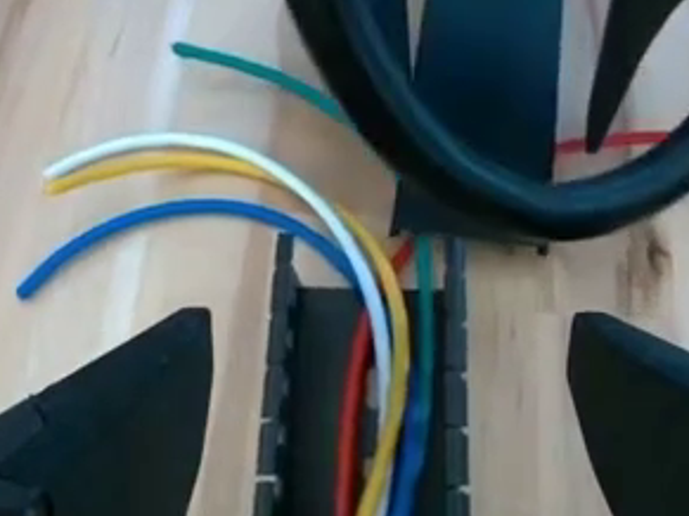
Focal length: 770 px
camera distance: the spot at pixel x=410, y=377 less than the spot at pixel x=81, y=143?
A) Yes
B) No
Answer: A) Yes
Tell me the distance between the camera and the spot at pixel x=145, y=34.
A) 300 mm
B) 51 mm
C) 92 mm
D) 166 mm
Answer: A) 300 mm
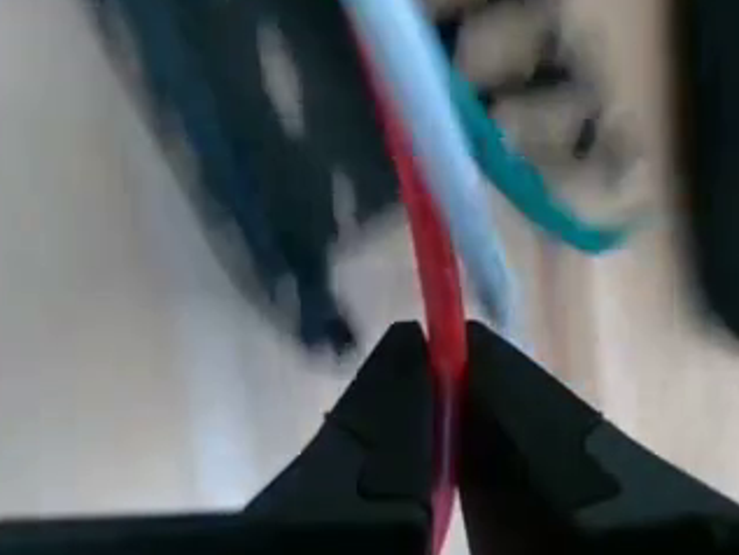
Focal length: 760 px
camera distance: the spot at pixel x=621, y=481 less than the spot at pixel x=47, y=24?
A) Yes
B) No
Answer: A) Yes
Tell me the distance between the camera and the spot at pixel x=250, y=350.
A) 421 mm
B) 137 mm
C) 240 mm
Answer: B) 137 mm
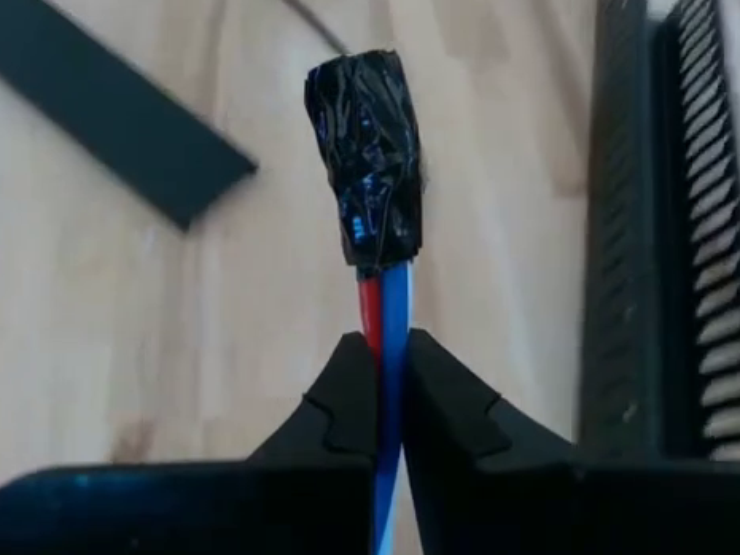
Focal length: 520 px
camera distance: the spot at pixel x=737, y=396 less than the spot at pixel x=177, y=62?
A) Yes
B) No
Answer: A) Yes
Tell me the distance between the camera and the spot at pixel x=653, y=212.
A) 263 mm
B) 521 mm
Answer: A) 263 mm
